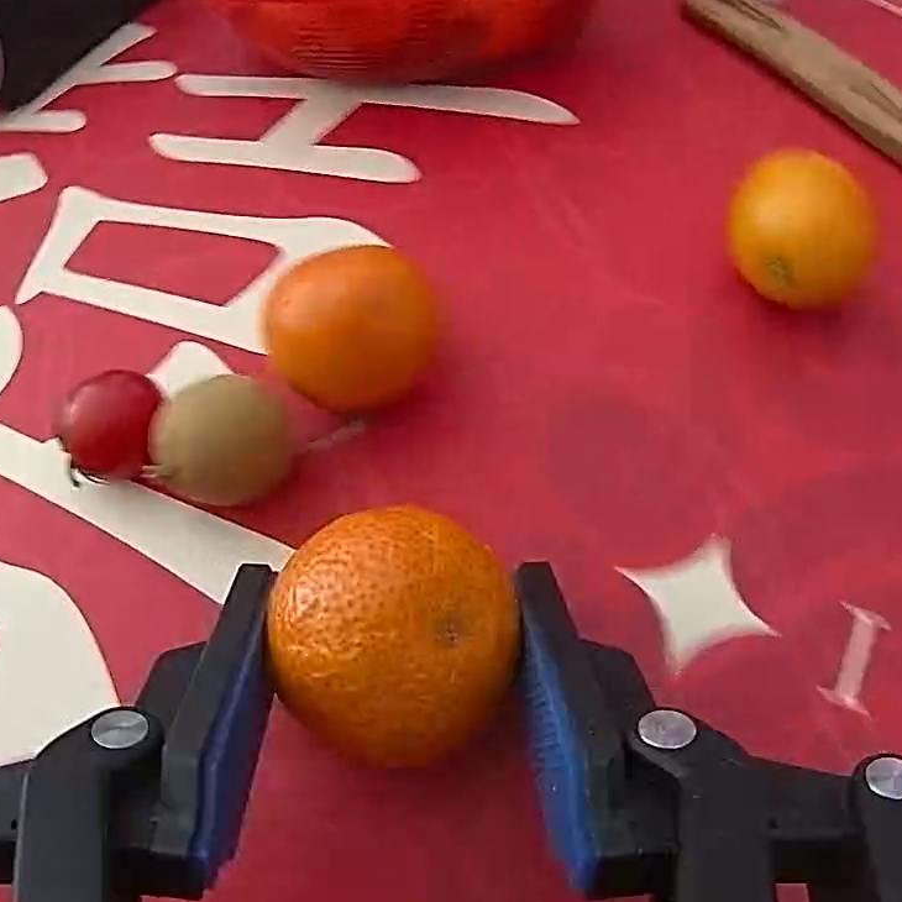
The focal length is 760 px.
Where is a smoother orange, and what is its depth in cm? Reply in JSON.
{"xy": [349, 321], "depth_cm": 13.8}
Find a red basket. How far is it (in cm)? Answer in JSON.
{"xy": [445, 20], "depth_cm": 19.8}
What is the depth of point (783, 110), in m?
0.203
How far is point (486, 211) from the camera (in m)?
0.192
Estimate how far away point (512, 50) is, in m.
0.218
